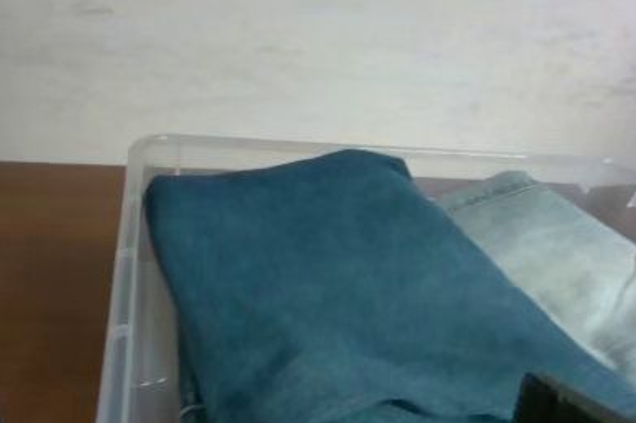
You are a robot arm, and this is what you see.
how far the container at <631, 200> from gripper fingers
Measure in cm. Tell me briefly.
Measured at the fingertips, my distance to the container at <631, 200> is 43.4 cm.
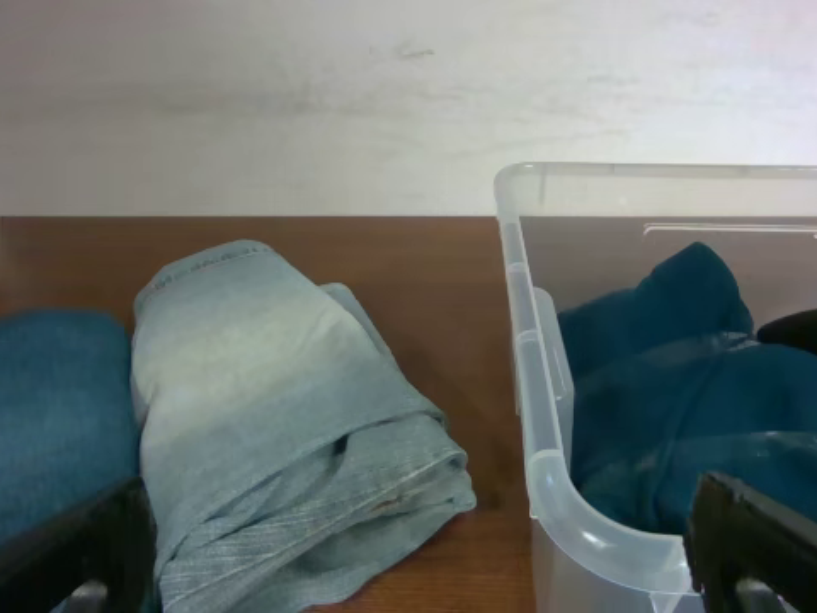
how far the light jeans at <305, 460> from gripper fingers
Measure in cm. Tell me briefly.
Measured at the fingertips, my distance to the light jeans at <305, 460> is 17.8 cm.
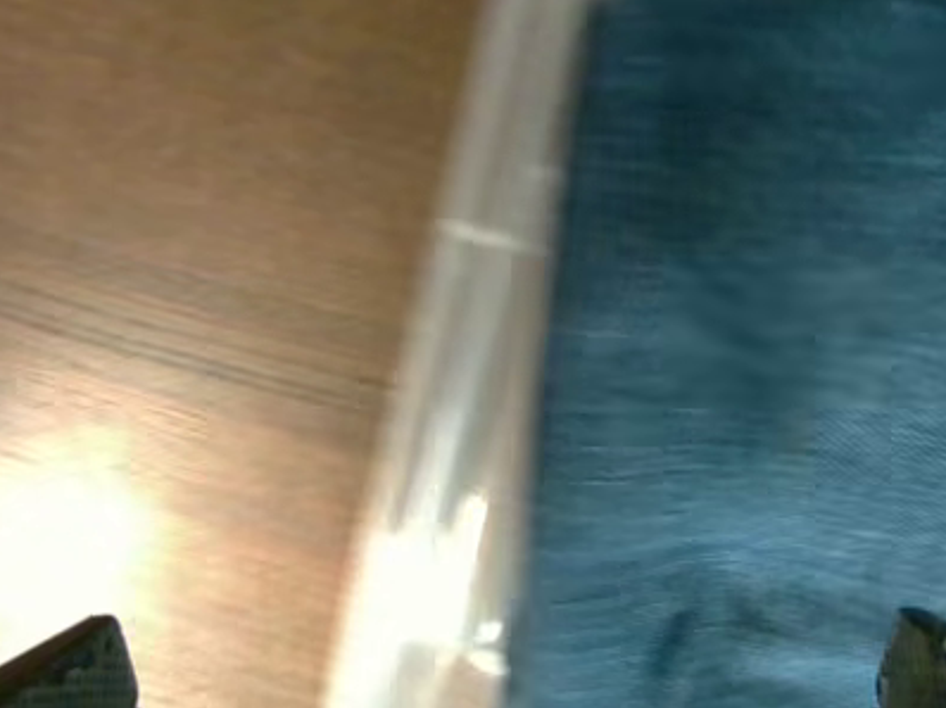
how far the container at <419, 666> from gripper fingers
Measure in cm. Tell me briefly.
Measured at the fingertips, my distance to the container at <419, 666> is 20.9 cm.
